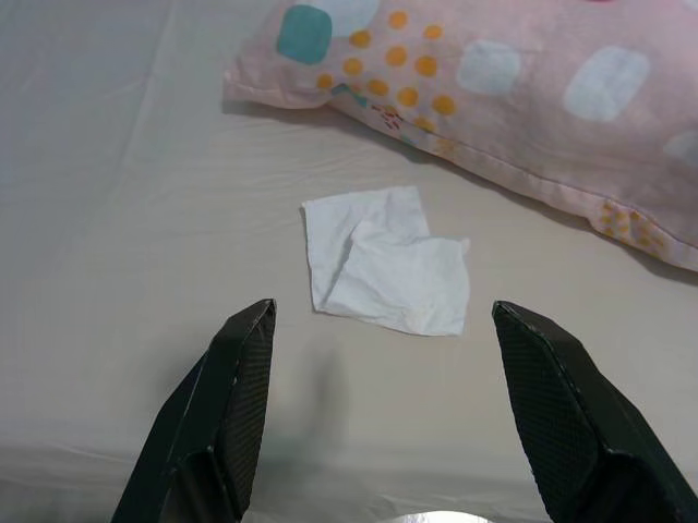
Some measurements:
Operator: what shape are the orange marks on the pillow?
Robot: Round dots
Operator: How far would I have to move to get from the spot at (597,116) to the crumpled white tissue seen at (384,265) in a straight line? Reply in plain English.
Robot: About 0.166 meters apart.
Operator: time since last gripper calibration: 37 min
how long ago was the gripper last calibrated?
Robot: The gripper was last calibrated 37 min ago.
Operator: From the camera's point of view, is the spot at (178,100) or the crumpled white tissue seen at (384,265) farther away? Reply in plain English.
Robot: The spot at (178,100) is further.
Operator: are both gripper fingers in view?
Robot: Yes, both gripper fingers are in view.
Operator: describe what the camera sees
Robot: A folded white tissue lies on a pale sheet between two dark gripper fingers, with a patterned pink pillow behind it.
